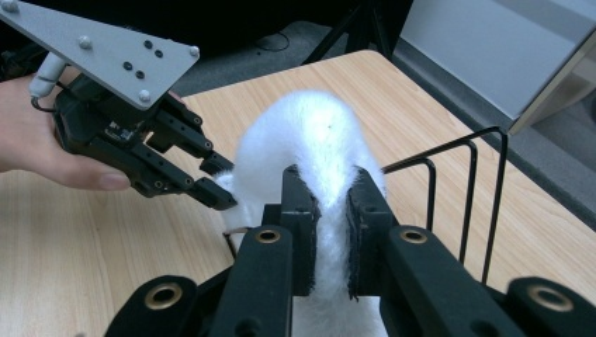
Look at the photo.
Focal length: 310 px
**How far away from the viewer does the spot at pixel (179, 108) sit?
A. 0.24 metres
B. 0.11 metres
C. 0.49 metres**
A.

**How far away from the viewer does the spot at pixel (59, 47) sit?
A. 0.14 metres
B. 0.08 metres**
A.

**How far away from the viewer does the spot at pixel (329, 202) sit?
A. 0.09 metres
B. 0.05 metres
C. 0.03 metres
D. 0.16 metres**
A.

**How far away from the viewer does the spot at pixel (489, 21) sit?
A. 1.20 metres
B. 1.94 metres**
A.

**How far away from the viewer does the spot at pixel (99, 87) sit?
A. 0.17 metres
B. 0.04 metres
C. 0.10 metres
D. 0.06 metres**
A.

